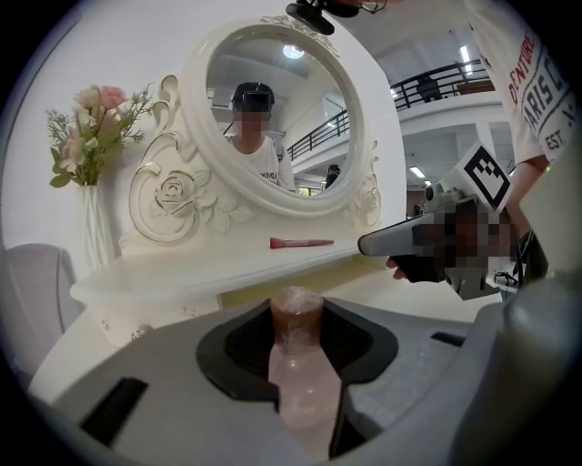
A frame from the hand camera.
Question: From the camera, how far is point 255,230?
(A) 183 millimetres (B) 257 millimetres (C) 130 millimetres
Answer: (B)

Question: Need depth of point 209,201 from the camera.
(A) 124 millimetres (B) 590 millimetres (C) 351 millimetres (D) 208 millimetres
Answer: (D)

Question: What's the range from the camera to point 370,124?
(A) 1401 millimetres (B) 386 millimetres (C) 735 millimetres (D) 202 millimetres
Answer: (B)

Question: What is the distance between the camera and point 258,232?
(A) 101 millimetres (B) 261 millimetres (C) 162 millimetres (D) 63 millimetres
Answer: (B)

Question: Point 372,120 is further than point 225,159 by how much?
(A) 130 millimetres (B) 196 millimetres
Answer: (B)

